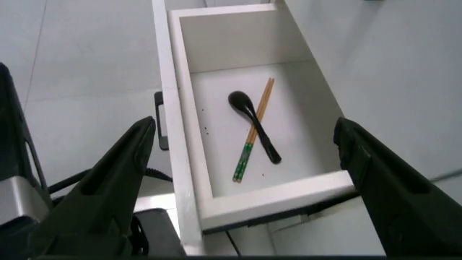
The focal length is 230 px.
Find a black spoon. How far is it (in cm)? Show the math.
Location: (240, 100)
Opposite edges: (233, 91), (281, 158)
Size in the image = √((281 − 233)² + (158 − 91)²) = 82 px
Physical size ≈ 15.5 cm
Depth = focal length × physical size / size in the image = 230 × 15.5 / 82 = 43.5 cm
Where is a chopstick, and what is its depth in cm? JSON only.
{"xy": [241, 166], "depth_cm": 39.6}
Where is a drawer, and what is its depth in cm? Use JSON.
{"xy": [238, 45], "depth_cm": 44.1}
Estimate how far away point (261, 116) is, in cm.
44.0
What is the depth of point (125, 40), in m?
1.001
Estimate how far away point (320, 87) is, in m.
0.480
